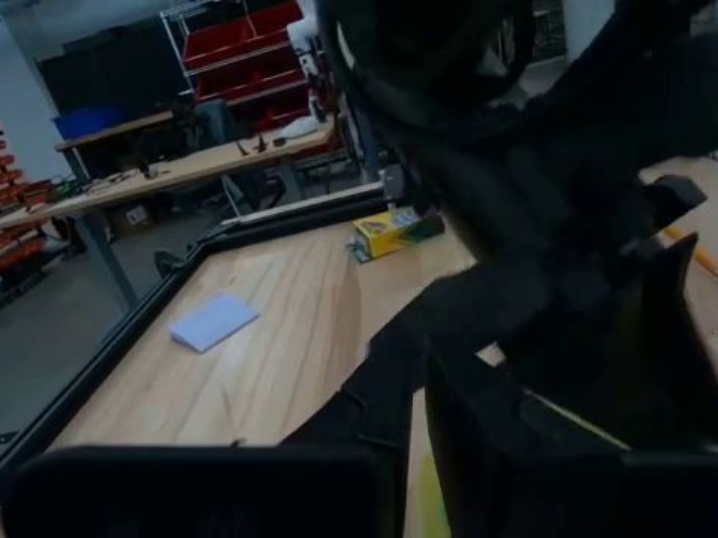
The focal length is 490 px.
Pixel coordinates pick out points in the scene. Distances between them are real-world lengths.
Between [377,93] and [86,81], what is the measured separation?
18.127 feet

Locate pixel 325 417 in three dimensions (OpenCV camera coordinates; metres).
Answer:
(-0.005, 0.021, 0.067)

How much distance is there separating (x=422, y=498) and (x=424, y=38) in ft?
0.771

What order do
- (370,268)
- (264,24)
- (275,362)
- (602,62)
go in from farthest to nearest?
(264,24) > (370,268) > (275,362) > (602,62)

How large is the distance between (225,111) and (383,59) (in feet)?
11.595

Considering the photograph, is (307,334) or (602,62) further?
(307,334)

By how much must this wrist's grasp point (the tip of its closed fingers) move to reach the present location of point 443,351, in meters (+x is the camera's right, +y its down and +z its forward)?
(0.001, -0.005, -0.018)

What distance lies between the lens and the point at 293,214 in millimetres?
840

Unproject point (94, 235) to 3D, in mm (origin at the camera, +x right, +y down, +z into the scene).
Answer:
(-1668, -212, 3129)

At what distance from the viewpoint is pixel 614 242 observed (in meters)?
0.160

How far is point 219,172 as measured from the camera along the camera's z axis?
235.2cm

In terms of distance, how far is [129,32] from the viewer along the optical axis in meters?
4.574

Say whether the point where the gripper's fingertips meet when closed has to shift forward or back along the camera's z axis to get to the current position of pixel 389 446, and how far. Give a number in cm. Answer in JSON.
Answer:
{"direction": "back", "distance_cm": 5.0}

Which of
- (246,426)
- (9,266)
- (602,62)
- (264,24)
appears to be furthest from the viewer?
(9,266)

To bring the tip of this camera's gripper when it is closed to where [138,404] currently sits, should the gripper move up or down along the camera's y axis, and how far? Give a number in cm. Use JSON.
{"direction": "down", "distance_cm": 10.5}

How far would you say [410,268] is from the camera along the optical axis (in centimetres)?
55.0

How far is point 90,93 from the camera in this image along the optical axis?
4.743 meters

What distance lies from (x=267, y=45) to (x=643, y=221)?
413.6cm

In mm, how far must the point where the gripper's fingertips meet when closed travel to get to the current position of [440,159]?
86

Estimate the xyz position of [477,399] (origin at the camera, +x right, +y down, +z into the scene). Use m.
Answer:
(0.018, 0.020, 0.071)

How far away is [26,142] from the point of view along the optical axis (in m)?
5.075

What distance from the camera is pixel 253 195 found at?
133.49 inches

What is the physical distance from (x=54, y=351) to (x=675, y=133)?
137.52 inches

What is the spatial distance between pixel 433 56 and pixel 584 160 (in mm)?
59

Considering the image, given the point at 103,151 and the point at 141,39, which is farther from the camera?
the point at 141,39

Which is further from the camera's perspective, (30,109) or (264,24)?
(30,109)

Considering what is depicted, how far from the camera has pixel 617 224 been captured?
15.9cm
